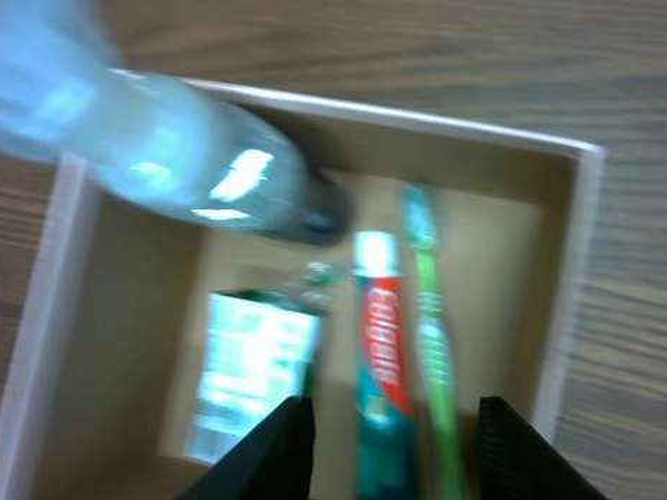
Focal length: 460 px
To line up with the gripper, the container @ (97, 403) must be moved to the right in this image.
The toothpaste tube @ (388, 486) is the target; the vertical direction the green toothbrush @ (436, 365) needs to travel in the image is down.
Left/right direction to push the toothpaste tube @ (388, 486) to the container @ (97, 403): left.
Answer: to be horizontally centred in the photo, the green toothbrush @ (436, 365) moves left.
